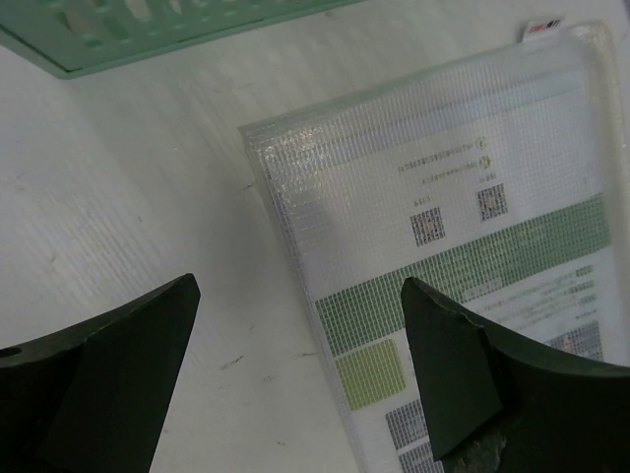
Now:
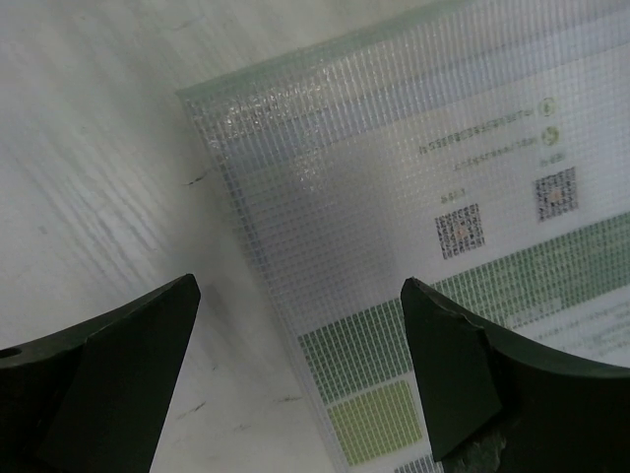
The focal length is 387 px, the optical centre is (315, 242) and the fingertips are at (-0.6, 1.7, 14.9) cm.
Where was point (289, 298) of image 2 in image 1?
[310, 271]
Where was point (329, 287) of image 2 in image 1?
[338, 263]
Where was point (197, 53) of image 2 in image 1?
[253, 103]
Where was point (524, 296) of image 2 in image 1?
[475, 275]
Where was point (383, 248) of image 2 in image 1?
[375, 237]
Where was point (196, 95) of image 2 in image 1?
[253, 129]
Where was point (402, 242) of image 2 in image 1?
[388, 233]
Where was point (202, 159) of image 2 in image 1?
[254, 171]
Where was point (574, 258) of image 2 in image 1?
[508, 248]
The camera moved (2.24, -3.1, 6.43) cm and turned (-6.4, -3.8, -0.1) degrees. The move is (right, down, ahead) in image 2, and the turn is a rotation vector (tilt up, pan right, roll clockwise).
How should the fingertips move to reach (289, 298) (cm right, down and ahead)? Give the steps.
In image 1: (310, 271)
Lens distortion: small
Corrected for the turn = (310, 271) rotated by (6.4, 3.8, 0.1) degrees = (336, 228)
Parallax in y = 228 − 298 = -70 px
Pixels from centre = 228 − 242 = -14 px
Depth = (focal length × move down − pixels from centre × move ahead) / parallax = (387 × (-3.1) − (-14) × 6.43) / (-70) = (-1199.7 − (-90.02)) / (-70) = -1109.68 / (-70) = 15.9 cm
Right of the camera = (x − centre x) × depth / focal length = (289 − 315) × 15.9 / 387 = -1.1 cm
Down from the camera = (y − centre y) × depth / focal length = (298 − 242) × 15.9 / 387 = 2.3 cm
From the fingertips = (right, down, depth) − fingertips = (-1.1, 2.3, 15.9) − (-0.6, 1.7, 14.9) = (-0.5, 0.6, 1.0) cm
Between the fingers? maybe
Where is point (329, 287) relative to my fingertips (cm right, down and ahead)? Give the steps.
In image 1: (338, 263)
Lens distortion: small
Corrected for the turn = (338, 263) rotated by (6.4, 3.8, 0.1) degrees = (364, 220)
Parallax in y = 220 − 287 = -67 px
Pixels from centre = 220 − 242 = -22 px
Depth = (focal length × move down − pixels from centre × move ahead) / parallax = (387 × (-3.1) − (-22) × 6.43) / (-67) = (-1199.7 − (-141.46)) / (-67) = -1058.24 / (-67) = 15.8 cm
Right of the camera = (x − centre x) × depth / focal length = (329 − 315) × 15.8 / 387 = 0.6 cm
Down from the camera = (y − centre y) × depth / focal length = (287 − 242) × 15.8 / 387 = 1.8 cm
From the fingertips = (right, down, depth) − fingertips = (0.6, 1.8, 15.8) − (-0.6, 1.7, 14.9) = (1.2, 0.1, 0.9) cm
Between the fingers? yes
